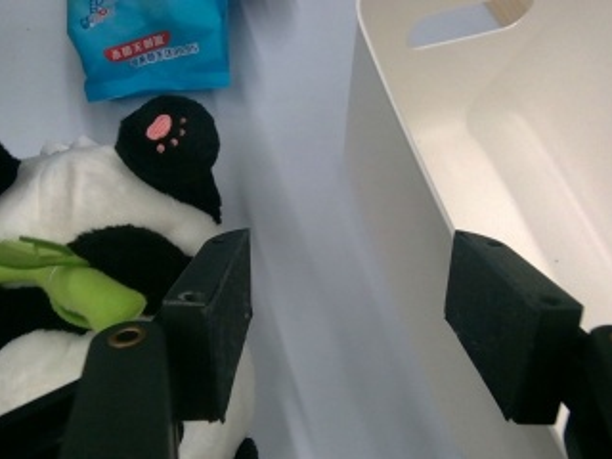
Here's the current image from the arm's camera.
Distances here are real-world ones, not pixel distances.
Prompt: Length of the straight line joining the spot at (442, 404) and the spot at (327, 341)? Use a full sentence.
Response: A straight line from the spot at (442, 404) to the spot at (327, 341) would be 8.0 cm long.

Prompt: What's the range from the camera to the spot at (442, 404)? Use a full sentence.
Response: The camera's distance to the spot at (442, 404) comes out to 24.5 cm.

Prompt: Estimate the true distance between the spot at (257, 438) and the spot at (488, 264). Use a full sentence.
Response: distance from the spot at (257, 438) to the spot at (488, 264) is roughly 22.2 cm

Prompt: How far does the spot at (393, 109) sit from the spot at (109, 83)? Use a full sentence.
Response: The straight-line distance between the spot at (109, 83) and the spot at (393, 109) is 24.5 cm.

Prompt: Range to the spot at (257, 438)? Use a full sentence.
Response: The range from the camera to the spot at (257, 438) is 25.6 cm.

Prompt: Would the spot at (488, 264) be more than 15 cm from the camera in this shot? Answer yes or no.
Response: No.

